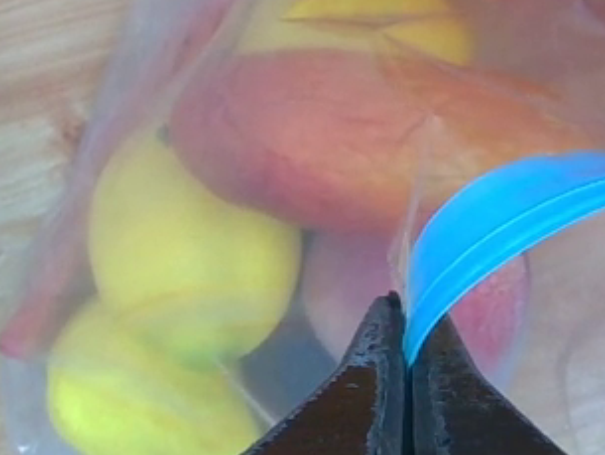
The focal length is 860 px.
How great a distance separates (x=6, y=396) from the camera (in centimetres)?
35.3

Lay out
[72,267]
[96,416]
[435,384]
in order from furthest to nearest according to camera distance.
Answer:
[72,267]
[96,416]
[435,384]

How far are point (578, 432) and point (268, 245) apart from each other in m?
0.156

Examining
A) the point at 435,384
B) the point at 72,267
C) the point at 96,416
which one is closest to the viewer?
the point at 435,384

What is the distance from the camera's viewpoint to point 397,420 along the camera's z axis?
3.85 inches

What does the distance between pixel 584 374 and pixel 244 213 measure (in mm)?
158

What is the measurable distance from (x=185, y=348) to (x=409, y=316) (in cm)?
18.6

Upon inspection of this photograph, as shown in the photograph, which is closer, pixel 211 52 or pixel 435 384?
pixel 435 384

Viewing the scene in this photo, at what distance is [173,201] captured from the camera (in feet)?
1.029

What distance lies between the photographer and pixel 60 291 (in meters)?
0.341

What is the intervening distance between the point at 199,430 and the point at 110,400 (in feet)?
0.112

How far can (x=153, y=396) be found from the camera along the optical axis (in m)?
0.309

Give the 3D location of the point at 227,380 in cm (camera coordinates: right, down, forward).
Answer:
(-2.5, 5.3, 30.3)

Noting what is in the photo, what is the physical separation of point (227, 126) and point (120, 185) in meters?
0.053

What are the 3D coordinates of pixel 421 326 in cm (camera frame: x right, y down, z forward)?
(1.8, 1.5, 12.7)

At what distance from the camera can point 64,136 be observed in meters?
0.360

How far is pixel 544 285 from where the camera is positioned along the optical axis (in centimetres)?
35.0

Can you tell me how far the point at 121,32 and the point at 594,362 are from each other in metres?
0.238

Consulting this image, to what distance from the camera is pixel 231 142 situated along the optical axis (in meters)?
0.299

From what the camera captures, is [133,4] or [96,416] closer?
[96,416]

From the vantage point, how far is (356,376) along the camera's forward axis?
10.7 centimetres

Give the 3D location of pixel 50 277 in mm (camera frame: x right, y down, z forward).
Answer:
(-96, 19, 349)

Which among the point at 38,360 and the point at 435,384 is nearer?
the point at 435,384
